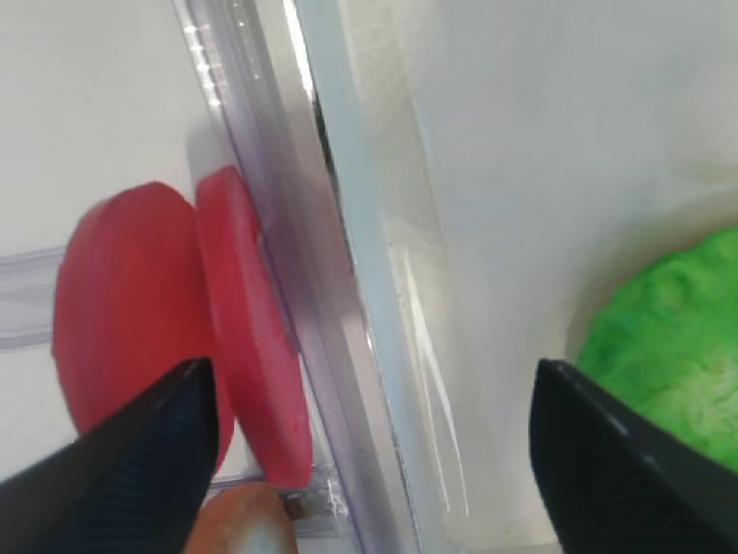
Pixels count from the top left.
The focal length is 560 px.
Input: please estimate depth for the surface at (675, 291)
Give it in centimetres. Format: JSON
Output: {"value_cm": 17.2}
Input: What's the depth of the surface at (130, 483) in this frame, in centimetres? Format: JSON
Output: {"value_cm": 8.1}
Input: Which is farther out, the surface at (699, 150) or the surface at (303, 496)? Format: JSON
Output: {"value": "surface at (303, 496)"}
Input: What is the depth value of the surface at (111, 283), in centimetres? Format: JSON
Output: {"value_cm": 12.1}
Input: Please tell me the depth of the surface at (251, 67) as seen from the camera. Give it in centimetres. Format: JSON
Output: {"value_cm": 16.7}
